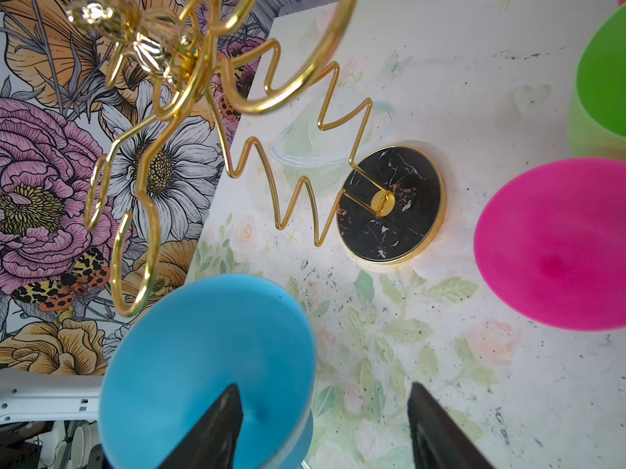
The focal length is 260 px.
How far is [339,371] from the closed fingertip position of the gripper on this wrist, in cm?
31.6

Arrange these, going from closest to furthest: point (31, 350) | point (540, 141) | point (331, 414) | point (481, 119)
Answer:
point (540, 141)
point (481, 119)
point (331, 414)
point (31, 350)

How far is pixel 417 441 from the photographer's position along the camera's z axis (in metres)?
0.08

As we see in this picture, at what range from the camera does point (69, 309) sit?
1.980ft

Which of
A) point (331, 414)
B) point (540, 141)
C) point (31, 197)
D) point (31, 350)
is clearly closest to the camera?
point (540, 141)

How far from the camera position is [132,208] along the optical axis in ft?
2.06

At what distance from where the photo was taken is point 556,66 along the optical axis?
0.933ft

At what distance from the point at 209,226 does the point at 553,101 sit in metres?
0.66

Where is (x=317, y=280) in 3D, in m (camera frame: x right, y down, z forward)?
(0.007, 0.072, 0.432)

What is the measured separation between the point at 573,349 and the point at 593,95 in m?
0.21

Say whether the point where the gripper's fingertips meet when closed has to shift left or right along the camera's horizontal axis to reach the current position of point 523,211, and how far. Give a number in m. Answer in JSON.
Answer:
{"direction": "right", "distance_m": 0.139}

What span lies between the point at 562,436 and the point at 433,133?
1.098 ft

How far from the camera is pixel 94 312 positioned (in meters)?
0.64

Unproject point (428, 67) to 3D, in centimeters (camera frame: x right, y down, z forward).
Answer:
(16.6, -22.3, 38.1)

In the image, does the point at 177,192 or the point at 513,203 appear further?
the point at 177,192

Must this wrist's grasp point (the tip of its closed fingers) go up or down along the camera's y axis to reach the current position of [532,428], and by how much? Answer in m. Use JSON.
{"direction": "down", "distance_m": 0.119}

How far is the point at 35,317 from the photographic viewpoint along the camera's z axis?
568 millimetres

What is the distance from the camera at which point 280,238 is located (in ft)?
1.66

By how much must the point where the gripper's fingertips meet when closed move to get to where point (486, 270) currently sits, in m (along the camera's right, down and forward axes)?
(0.105, -0.034, 0.066)

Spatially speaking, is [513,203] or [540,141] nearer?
[513,203]

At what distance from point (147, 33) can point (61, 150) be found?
55.5 centimetres

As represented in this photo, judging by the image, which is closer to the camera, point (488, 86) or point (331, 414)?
point (488, 86)

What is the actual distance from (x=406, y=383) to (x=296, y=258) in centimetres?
25.1

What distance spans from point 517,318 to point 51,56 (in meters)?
0.79

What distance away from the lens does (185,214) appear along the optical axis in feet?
2.35

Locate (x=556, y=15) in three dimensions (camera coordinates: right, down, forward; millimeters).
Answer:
(271, -228, 295)

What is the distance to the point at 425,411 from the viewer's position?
0.07m
